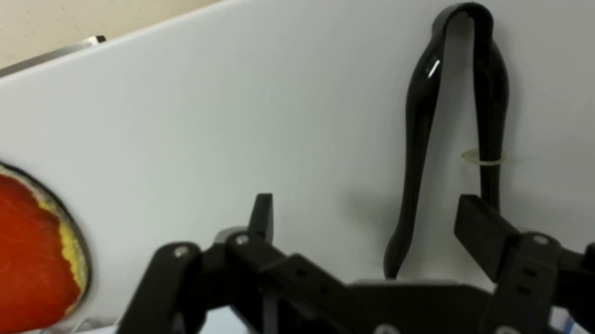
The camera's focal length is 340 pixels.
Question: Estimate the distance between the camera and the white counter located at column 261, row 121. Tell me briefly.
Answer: Close to 0.183 m.

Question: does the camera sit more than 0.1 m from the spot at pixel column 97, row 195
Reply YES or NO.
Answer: YES

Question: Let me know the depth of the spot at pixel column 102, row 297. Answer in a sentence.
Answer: That's 0.244 m.

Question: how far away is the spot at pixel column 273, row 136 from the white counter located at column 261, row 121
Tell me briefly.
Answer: Somewhere around 0.011 m.

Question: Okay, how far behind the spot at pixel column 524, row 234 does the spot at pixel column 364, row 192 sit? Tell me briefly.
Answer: About 0.082 m.

